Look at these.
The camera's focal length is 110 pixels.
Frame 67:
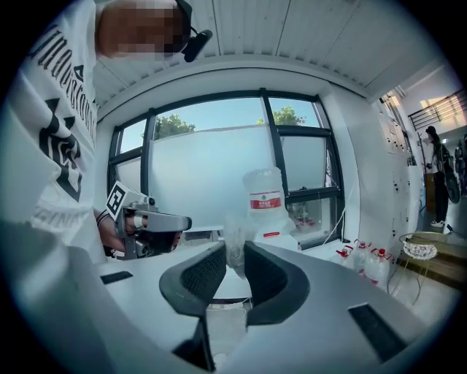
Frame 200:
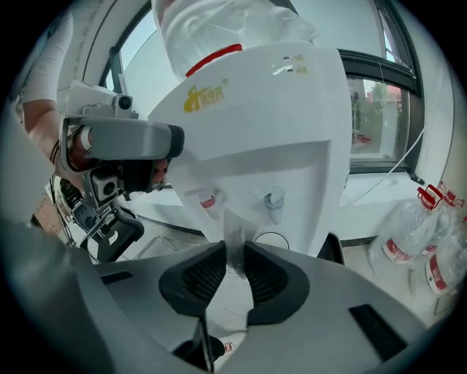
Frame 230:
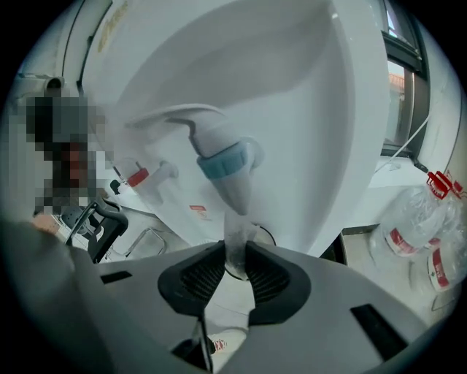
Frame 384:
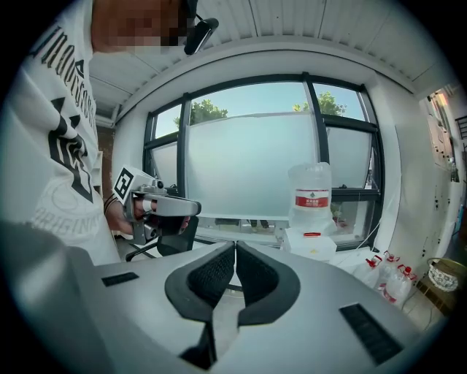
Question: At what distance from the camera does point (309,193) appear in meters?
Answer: 0.56 m from the camera.

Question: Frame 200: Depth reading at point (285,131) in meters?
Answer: About 0.10 m from the camera.

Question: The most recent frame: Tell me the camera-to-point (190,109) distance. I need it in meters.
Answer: It's roughly 1.41 m from the lens.

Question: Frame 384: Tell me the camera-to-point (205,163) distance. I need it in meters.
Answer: It's 1.39 m away.

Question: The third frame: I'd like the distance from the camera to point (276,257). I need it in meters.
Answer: The depth is 0.07 m.

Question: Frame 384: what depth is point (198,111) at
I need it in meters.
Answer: 1.38 m.

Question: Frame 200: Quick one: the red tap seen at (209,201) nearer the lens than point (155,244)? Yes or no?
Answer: yes

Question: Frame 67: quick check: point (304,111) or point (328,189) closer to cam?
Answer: Point (328,189) is closer.

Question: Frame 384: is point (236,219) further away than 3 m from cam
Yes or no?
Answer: no

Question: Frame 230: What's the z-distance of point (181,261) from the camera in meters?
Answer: Roughly 0.06 m.

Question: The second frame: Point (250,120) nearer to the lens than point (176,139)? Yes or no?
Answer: no

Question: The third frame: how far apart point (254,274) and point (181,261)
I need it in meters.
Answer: roughly 0.07 m

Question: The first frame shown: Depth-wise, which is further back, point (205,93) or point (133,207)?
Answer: Point (205,93), it's more distant.

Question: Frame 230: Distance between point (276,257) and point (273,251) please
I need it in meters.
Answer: It's about 0.01 m.

